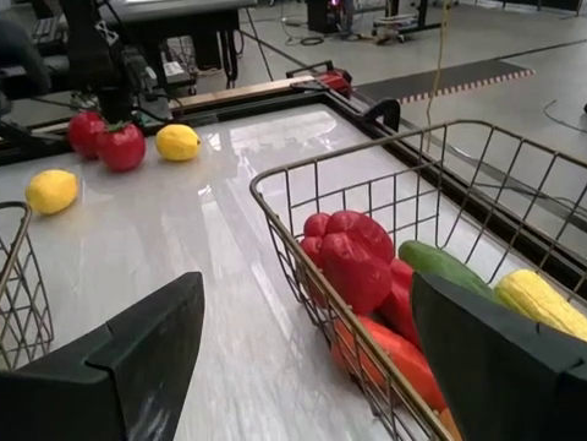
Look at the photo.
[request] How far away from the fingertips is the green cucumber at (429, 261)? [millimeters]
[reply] 252 millimeters.
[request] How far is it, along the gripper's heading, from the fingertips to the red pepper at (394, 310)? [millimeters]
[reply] 158 millimeters.
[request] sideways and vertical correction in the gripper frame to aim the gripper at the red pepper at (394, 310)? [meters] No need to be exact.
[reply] 0.08 meters right and 0.11 meters down.
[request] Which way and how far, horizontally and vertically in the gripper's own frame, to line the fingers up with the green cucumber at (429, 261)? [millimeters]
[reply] 121 millimeters right and 90 millimeters down.
